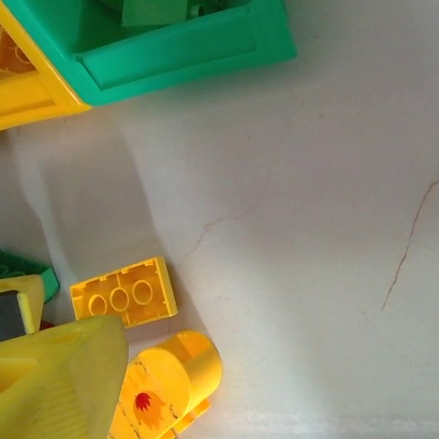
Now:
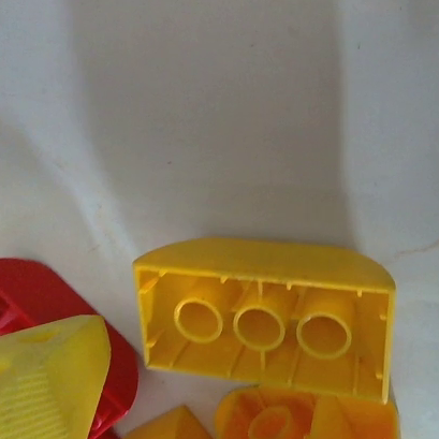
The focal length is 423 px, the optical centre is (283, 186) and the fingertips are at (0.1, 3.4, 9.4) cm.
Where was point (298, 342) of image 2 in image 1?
[133, 299]
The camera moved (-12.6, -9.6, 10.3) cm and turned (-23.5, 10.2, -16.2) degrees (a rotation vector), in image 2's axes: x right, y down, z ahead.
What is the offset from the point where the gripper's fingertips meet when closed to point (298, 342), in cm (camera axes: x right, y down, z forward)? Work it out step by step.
In image 1: (133, 299)
Lens distortion: small
Corrected for the turn = (133, 299) rotated by (23.5, -10.2, 16.2) degrees = (39, 65)
Shift in y = 65 - 342 = -277 px
Pixels from centre = 65 - 186 = -121 px
Depth = (focal length * move down - pixels from centre * move ahead) / shift = (423 * (-9.6) - (-121) * 10.3) / (-277) = (-4060.8 - (-1246.3)) / (-277) = -2814.5 / (-277) = 10.2 cm
Right of the camera = (x - centre x) * depth / focal length = (298 - 283) * 10.2 / 423 = 0.4 cm
Down from the camera = (y - centre y) * depth / focal length = (342 - 186) * 10.2 / 423 = 3.8 cm
From the fingertips = (right, down, depth) - fingertips = (0.4, 3.8, 10.2) - (0.1, 3.4, 9.4) = (0.3, 0.4, 0.8) cm
Would the fingertips close on that exact spot? yes
